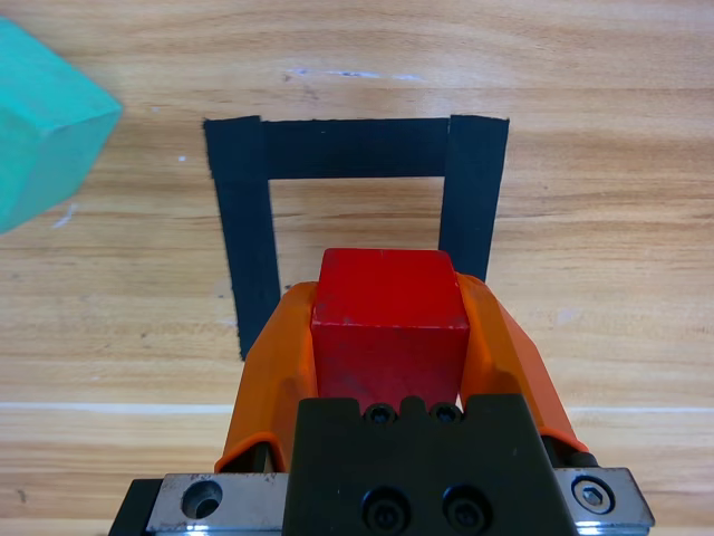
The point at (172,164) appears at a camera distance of 154 mm.
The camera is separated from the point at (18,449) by 226 mm.
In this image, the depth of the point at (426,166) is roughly 153 mm.
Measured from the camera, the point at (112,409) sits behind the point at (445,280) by 83 mm.
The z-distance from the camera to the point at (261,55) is 137 mm.
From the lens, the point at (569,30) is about 132 mm away.
